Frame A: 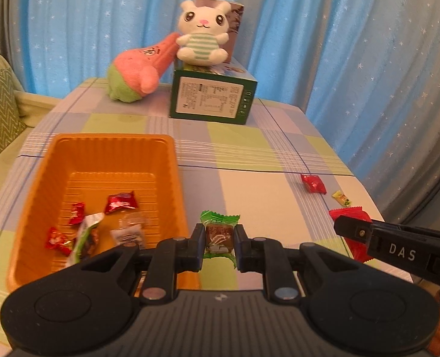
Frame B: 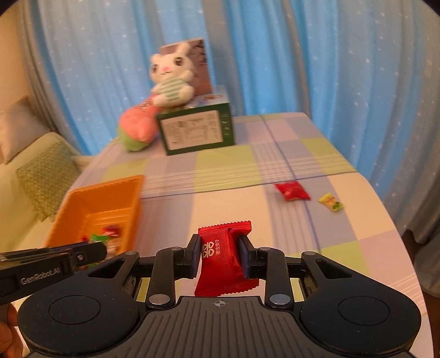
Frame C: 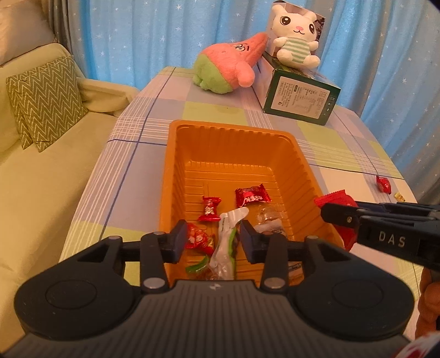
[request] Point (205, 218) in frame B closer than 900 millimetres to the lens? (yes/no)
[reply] Yes.
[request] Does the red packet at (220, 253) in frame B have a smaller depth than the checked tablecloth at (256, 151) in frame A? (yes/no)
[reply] Yes.
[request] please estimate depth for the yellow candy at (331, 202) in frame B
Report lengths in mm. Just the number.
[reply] 345
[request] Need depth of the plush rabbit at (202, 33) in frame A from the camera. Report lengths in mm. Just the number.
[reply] 442
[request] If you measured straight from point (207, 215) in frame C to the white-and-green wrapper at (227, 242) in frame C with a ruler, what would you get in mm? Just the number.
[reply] 50
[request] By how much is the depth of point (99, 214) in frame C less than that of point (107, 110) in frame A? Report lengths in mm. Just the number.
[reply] 250
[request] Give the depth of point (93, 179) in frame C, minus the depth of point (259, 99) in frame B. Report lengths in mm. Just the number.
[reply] -517
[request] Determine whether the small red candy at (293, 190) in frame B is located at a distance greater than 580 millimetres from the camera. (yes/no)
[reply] No.
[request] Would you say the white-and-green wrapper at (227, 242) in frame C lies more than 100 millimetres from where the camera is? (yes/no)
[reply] Yes.
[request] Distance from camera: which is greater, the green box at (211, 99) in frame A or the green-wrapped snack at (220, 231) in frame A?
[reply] green box
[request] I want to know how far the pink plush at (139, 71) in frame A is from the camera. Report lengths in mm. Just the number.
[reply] 494
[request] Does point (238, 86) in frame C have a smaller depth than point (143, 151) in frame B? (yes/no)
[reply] Yes.
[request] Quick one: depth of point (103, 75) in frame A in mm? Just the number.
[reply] 849
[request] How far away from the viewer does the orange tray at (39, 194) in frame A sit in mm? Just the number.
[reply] 229
